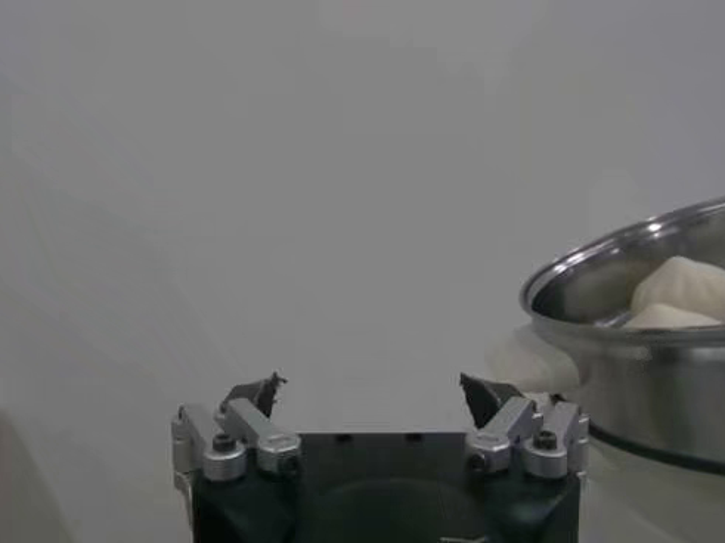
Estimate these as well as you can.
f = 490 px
the steamer at (697, 400) range from camera:
230 millimetres
camera-to-spot at pixel (625, 505) distance:
304 millimetres
depth to the spot at pixel (331, 387):
615 millimetres
range to the spot at pixel (454, 416):
630 millimetres
point-to-point distance the spot at pixel (331, 387)–the spot at pixel (257, 521):
492 millimetres
distant one of the spot at pixel (257, 521), the spot at pixel (186, 332):
the spot at pixel (186, 332)
